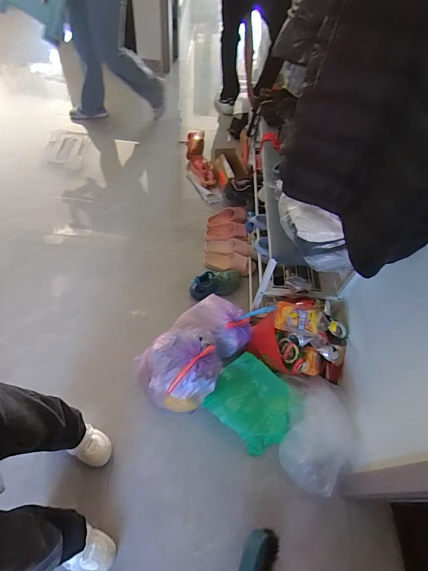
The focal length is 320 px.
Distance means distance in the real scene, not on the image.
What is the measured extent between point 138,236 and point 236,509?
4.036ft

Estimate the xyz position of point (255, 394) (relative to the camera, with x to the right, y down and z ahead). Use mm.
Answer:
(142, 374, 1111)

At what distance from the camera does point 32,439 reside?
0.690m

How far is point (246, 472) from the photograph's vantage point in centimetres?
108.4

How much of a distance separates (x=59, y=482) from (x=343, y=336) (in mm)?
1037

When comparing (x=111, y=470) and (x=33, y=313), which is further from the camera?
(x=33, y=313)

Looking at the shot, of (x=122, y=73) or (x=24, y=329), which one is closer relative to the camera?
(x=24, y=329)

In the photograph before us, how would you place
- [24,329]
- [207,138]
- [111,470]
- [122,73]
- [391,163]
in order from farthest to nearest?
[207,138] → [122,73] → [24,329] → [111,470] → [391,163]

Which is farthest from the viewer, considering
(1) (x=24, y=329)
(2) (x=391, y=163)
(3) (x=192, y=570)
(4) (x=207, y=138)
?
(4) (x=207, y=138)

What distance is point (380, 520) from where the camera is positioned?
1.008 meters

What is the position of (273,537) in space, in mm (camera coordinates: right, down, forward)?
(161, 683, 881)

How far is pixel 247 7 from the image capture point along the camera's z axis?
1.688m

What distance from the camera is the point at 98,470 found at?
107.4 centimetres

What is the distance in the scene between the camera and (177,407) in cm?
106.4

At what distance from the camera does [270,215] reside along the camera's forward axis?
3.912 feet

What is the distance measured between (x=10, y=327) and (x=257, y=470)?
1092 mm

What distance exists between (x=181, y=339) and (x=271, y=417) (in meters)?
0.389

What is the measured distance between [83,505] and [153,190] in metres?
1.595

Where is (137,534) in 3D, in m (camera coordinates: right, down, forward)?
(-0.236, 0.769, 1.004)

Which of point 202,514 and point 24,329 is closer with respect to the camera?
point 202,514

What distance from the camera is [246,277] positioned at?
150.5 centimetres

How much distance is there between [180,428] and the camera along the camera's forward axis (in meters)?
1.159

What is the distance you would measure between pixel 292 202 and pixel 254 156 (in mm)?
770
